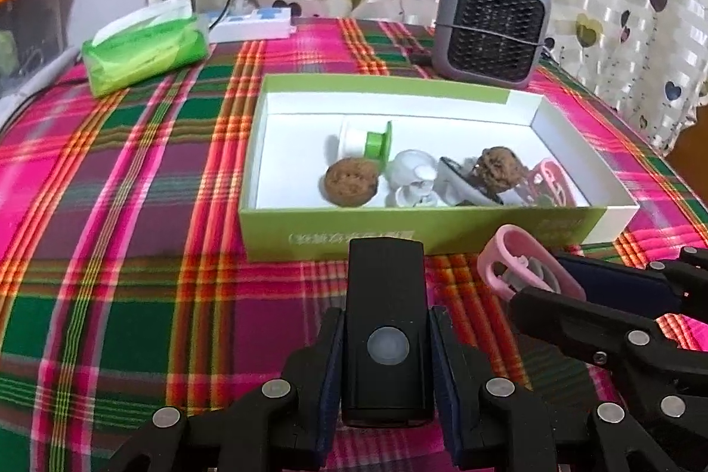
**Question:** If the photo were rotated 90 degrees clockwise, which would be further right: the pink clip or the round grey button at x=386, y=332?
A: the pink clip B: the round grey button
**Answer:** A

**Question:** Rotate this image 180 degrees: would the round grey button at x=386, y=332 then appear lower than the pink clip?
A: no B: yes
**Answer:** A

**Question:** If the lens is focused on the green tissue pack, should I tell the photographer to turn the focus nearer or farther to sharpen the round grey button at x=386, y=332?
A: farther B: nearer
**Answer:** B

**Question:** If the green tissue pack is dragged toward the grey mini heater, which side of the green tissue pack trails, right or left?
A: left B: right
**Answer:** A

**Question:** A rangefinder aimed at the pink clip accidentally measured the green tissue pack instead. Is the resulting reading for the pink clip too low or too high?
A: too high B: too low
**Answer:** A

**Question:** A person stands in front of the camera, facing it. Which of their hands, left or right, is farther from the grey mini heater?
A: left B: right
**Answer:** B

